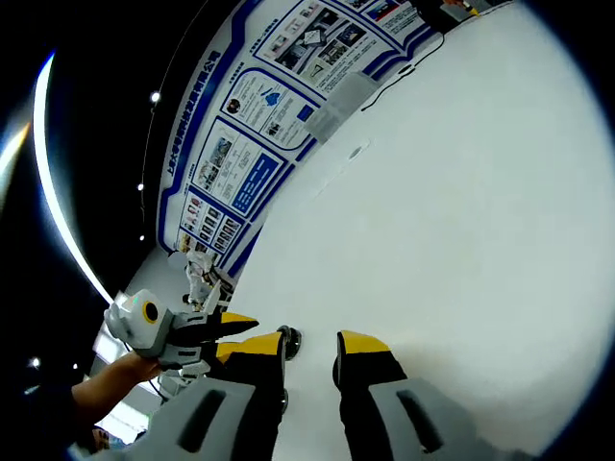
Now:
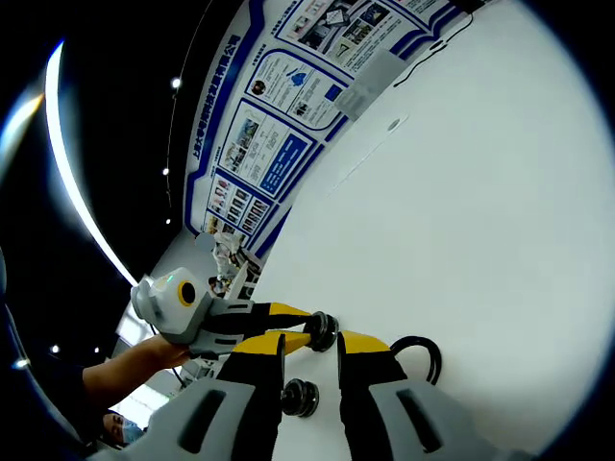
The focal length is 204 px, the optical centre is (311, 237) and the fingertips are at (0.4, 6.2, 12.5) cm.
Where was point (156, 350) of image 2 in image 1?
[132, 365]
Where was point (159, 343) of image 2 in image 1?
[133, 358]
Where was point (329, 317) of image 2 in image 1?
[292, 330]
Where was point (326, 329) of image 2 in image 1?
[289, 340]
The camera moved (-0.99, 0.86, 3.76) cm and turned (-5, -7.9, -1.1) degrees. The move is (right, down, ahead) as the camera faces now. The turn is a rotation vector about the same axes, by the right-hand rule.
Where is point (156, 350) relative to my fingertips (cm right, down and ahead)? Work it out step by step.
Same point in image 1: (132, 365)
Lens distortion: too large to triangulate
Depth by eye: about 18.3 cm
Right of the camera: about -21.1 cm
Down from the camera: about 15.3 cm
Offset = (right, down, depth) - fingertips = (-21.1, 15.3, 18.3) - (0.4, 6.2, 12.5) = (-21.5, 9.1, 5.8) cm
Between the fingers? no
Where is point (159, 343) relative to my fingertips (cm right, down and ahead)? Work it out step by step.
Same point in image 1: (133, 358)
Lens distortion: too large to triangulate
Depth by eye: about 18.7 cm
Right of the camera: about -20.4 cm
Down from the camera: about 14.2 cm
Offset = (right, down, depth) - fingertips = (-20.4, 14.2, 18.7) - (0.4, 6.2, 12.5) = (-20.8, 8.0, 6.2) cm
Between the fingers? no
